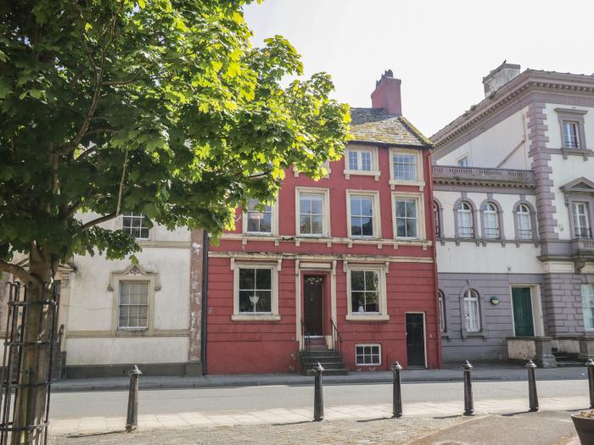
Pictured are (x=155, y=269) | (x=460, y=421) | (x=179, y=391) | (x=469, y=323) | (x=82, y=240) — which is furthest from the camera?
(x=469, y=323)

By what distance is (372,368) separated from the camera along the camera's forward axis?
21234 mm

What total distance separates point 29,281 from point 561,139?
25893 millimetres

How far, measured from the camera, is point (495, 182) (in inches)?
1004

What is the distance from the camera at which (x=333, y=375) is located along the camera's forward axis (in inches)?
756

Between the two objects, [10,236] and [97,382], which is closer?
[10,236]

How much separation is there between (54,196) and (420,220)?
18598mm

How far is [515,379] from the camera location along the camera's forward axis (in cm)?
1803

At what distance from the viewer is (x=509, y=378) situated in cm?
1833

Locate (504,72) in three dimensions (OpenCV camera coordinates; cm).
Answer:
(1166, -844, 3070)

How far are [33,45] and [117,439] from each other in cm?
558

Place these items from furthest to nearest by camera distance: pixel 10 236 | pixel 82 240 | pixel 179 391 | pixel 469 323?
pixel 469 323, pixel 179 391, pixel 82 240, pixel 10 236

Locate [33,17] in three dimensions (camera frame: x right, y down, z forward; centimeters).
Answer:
(-293, -228, 607)

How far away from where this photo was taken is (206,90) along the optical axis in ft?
20.5

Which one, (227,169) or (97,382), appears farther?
(97,382)

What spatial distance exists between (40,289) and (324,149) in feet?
14.5

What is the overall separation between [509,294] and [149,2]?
22463 mm

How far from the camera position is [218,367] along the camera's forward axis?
19.6 metres

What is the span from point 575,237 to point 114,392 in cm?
2131

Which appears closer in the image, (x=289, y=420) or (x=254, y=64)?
(x=254, y=64)

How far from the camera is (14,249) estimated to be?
22.0 ft

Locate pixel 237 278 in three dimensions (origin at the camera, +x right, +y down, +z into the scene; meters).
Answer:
(-2.23, 2.09, 20.41)

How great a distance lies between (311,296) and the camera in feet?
71.5
